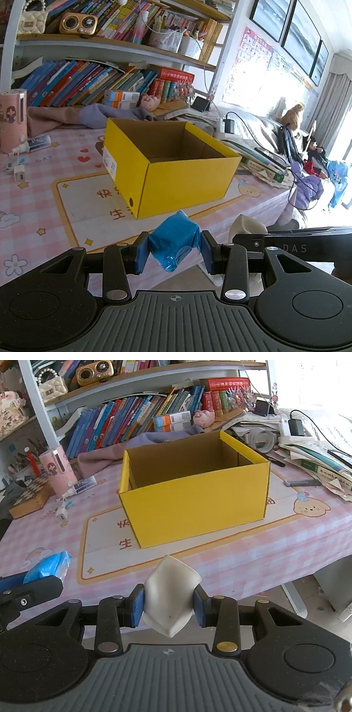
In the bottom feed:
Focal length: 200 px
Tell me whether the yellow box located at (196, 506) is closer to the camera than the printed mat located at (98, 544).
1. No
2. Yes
2
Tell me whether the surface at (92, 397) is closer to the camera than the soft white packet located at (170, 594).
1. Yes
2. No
2
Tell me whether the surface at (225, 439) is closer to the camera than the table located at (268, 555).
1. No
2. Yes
1
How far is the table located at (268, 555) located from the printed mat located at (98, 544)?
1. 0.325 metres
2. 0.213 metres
1
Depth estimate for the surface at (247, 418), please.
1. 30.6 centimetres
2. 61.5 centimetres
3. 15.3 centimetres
2
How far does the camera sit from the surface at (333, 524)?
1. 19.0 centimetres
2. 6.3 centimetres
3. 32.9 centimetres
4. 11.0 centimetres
3
